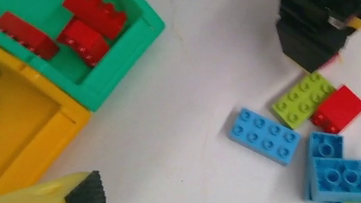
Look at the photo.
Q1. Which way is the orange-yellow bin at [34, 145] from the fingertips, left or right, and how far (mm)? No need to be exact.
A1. Left 177 mm.

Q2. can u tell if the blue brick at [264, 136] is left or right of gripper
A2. Right.

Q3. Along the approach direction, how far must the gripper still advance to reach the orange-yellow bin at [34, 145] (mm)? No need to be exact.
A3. ~169 mm.

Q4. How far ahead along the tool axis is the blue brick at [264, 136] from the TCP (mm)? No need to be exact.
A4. ~196 mm.

